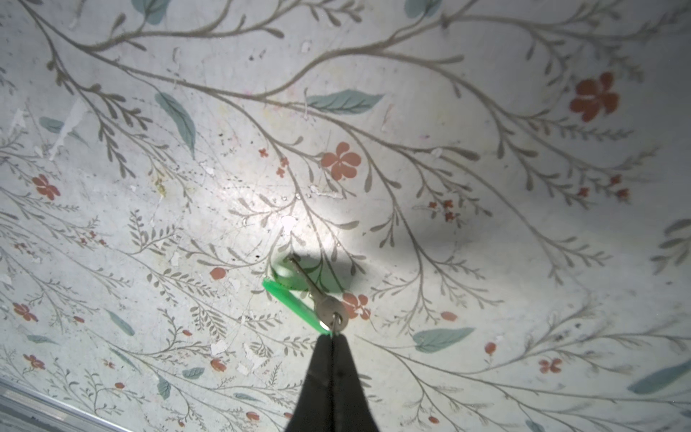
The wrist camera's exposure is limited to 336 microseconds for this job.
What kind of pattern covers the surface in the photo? The pale surface has a pattern of branching vines, leaves and small flowers.
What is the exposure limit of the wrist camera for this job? The exposure limit is 336 microseconds.
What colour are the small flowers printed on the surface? Reddish-orange
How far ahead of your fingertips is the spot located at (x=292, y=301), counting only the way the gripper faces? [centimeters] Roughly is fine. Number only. 3
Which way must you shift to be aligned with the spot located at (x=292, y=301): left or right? left
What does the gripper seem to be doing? Picking up or holding a small object
